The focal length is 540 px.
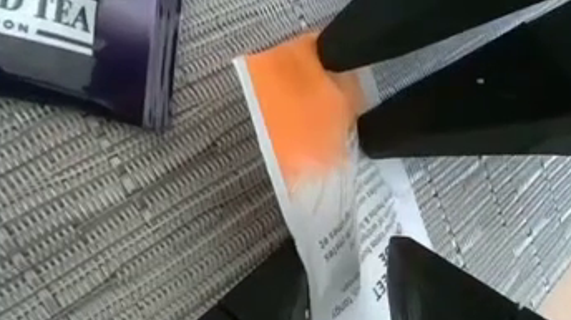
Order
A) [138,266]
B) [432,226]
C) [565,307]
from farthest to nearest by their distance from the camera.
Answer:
[565,307]
[432,226]
[138,266]

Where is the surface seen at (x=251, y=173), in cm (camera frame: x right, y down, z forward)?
(-0.8, 0.3, 12.4)

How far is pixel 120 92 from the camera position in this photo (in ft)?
0.32

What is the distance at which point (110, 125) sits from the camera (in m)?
0.10

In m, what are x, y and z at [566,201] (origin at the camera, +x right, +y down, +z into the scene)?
(0.111, 0.016, 0.211)

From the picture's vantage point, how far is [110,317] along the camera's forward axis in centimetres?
10.3

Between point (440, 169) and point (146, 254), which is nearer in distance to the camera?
point (146, 254)

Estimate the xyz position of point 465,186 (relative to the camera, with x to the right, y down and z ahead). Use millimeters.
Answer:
(58, 9, 172)

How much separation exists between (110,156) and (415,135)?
0.07 metres

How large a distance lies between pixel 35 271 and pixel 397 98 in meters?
0.09

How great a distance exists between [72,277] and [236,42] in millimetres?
61

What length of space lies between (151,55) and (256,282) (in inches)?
1.94

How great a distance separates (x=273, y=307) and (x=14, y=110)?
0.06 m

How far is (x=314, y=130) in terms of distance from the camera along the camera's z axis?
127 millimetres

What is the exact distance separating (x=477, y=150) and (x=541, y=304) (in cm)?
10.3

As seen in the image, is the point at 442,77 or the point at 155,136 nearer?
the point at 155,136

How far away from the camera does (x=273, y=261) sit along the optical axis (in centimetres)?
9.0

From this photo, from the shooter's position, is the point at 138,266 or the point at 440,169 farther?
the point at 440,169

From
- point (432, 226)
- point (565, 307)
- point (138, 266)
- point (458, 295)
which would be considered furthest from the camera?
point (565, 307)

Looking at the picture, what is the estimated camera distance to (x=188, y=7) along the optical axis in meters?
0.12

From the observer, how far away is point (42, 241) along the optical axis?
95mm

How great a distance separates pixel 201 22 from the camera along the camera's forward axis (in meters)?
0.12

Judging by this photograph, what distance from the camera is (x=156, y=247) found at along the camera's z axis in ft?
0.36
